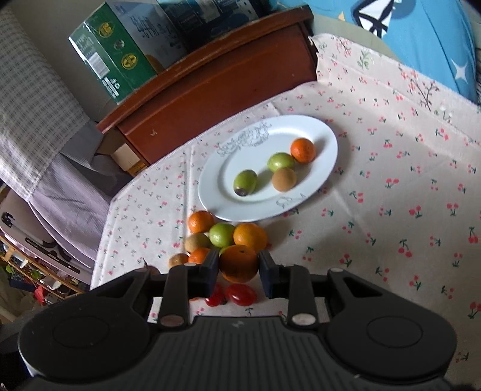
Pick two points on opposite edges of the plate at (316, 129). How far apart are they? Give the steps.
Physical size ≈ 20.1 cm
Edges: (200, 202), (335, 134)
Size in the image = √((335 - 200)² + (202 - 134)²) = 151 px
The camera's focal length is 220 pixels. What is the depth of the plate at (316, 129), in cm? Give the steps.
Depth = focal length × physical size / size in the image = 220 × 20.1 / 151 = 29.3 cm
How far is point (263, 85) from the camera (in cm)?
40.3
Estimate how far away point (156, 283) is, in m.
0.087
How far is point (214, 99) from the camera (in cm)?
41.3
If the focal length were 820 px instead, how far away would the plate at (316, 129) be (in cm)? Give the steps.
Depth = focal length × physical size / size in the image = 820 × 20.1 / 151 = 109.2 cm
